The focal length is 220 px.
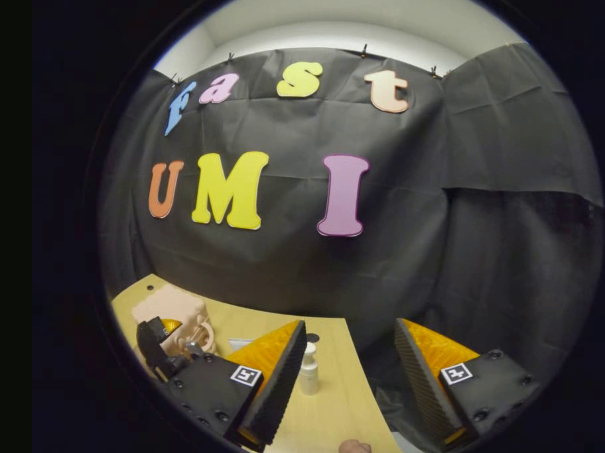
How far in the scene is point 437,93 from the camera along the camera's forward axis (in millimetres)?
715

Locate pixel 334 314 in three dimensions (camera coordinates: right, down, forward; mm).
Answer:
(117, 395, 789)

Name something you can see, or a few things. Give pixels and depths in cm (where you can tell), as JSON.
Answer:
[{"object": "suitcase", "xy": [167, 312]}, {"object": "pump bottle", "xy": [308, 377], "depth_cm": 34.2}, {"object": "desk", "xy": [330, 417]}]

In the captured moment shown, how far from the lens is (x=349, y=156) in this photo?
717 millimetres

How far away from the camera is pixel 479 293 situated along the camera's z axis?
0.566 metres

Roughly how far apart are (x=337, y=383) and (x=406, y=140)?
3.154ft

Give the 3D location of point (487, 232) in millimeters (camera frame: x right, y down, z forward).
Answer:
(649, 5, 571)

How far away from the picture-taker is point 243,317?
73.6 centimetres

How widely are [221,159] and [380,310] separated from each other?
93.6 cm

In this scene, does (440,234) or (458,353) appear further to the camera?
(440,234)

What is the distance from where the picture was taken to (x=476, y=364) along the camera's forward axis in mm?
49

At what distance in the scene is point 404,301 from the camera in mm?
781

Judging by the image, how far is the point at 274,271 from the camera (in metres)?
0.780

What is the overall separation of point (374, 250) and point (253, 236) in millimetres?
447

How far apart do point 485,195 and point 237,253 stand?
0.963 metres

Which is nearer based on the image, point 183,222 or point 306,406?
point 306,406

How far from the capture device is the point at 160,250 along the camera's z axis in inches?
31.98

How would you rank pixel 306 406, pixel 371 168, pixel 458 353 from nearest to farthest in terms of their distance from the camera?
1. pixel 458 353
2. pixel 306 406
3. pixel 371 168
